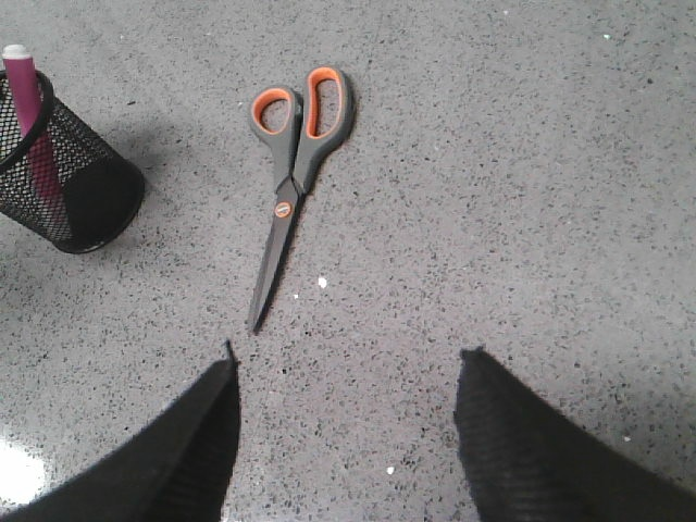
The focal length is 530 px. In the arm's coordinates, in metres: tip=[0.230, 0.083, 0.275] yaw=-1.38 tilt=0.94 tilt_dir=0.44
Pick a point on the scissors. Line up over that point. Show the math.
Scissors: pixel (298, 146)
Where the gripper would land: (468, 482)
Offset right in the image ≈ -0.081 m
Offset up in the image ≈ 0.210 m
Image right, in the arm's axes = (cos(yaw), sin(yaw)) = (cos(-1.38), sin(-1.38)) = (0.190, -0.982)
Image up, in the arm's axes = (-sin(yaw), cos(yaw)) = (0.982, 0.190)
Move = offset right × image right + offset up × image up = -0.081 × (0.190, -0.982) + 0.210 × (0.982, 0.190) = (0.191, 0.119) m
New position = tip + move = (0.230, 0.083) + (0.191, 0.119) = (0.421, 0.202) m
Distance to move = √(0.191² + 0.119²) = 0.225 m
Lined up already (within 0.02 m)? 0.225 ≥ 0.02, so no
